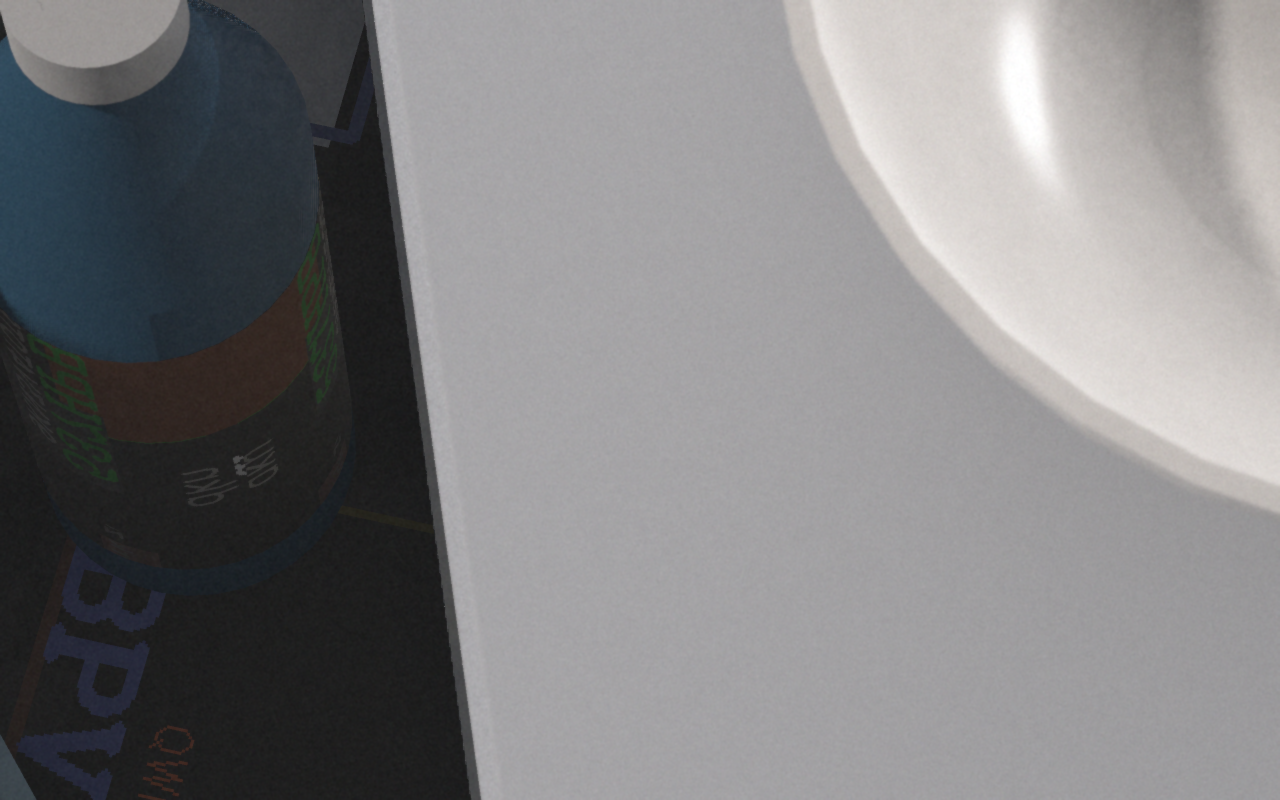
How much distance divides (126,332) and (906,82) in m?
0.281

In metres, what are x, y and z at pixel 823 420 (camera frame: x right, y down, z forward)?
(0.021, 0.002, 0.489)

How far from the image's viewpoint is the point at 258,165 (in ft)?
2.383

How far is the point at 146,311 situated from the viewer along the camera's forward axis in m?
0.729

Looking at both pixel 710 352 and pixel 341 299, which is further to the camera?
pixel 341 299

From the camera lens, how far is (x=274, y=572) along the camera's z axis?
0.855m

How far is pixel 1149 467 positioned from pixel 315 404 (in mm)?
380

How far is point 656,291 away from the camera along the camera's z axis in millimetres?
496

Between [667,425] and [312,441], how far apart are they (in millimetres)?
335

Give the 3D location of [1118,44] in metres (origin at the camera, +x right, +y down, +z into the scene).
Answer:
(0.057, -0.042, 0.504)

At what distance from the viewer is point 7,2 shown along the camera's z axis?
27.00 inches

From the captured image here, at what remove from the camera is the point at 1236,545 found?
0.483 metres

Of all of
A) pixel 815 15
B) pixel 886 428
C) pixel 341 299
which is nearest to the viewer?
pixel 815 15

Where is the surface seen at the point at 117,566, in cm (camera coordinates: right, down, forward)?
(-10.5, 3.3, 85.0)

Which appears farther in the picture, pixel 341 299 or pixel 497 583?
pixel 341 299

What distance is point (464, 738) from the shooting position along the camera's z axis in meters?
0.824

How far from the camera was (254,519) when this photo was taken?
2.710ft

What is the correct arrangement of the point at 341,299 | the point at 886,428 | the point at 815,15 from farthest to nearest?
1. the point at 341,299
2. the point at 886,428
3. the point at 815,15

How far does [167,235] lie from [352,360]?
0.520ft

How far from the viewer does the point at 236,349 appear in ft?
2.477

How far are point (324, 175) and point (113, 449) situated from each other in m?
0.124

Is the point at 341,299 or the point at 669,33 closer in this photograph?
the point at 669,33

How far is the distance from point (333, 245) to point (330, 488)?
6.4 cm
